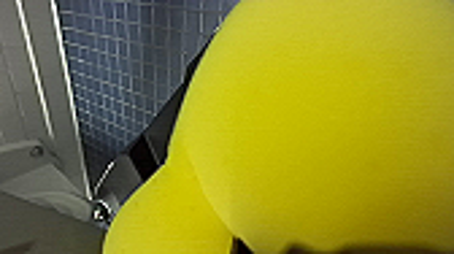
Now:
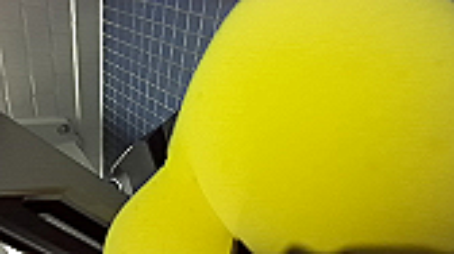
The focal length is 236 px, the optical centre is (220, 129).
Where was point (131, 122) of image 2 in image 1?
[110, 133]
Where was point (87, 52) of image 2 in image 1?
[49, 65]
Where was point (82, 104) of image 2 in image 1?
[53, 121]
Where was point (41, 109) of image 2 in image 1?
[7, 134]
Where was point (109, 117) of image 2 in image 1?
[85, 131]
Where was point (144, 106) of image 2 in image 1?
[122, 114]
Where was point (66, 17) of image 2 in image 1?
[16, 29]
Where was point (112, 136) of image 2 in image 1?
[92, 150]
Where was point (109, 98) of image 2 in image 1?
[84, 112]
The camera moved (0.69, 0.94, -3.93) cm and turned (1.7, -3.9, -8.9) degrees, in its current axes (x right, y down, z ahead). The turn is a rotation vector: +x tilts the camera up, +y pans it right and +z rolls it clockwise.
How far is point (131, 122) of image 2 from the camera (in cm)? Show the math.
Same point in image 1: (110, 133)
Lens distortion: small
With the camera's turn undone = (110, 133) rotated by (-1.7, 3.9, 8.9) degrees = (129, 124)
Parallax in x = 129 - 131 = -2 px, too small to triangulate
Depth by eye ~ 100.2 cm
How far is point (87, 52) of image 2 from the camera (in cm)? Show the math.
Same point in image 1: (49, 65)
Lens distortion: small
With the camera's turn undone = (49, 65) rotated by (-1.7, 3.9, 8.9) degrees = (84, 52)
Parallax in x = 84 - 87 = -3 px, too small to triangulate
Depth by eye ~ 99.0 cm
